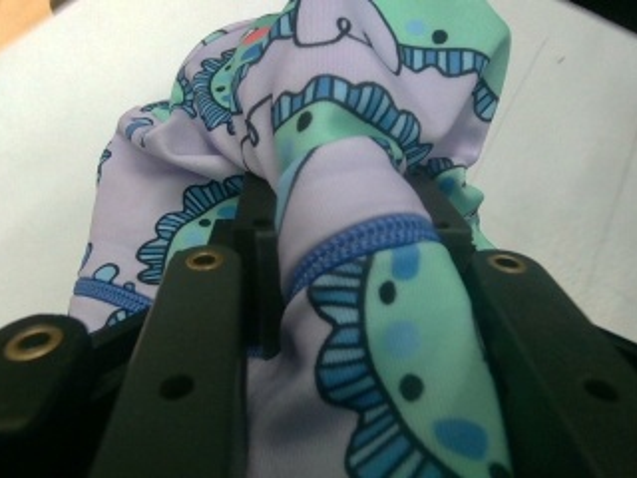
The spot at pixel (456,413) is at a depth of 6.2 centimetres.
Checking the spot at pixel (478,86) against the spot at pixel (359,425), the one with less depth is the spot at pixel (359,425).
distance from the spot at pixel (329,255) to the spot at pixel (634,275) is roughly 28.5 centimetres
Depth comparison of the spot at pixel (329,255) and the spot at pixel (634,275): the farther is the spot at pixel (634,275).
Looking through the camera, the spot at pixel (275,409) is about 6.9 centimetres away.
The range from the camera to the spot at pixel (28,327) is 6.3 centimetres.
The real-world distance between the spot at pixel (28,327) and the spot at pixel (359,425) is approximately 5.1 centimetres.
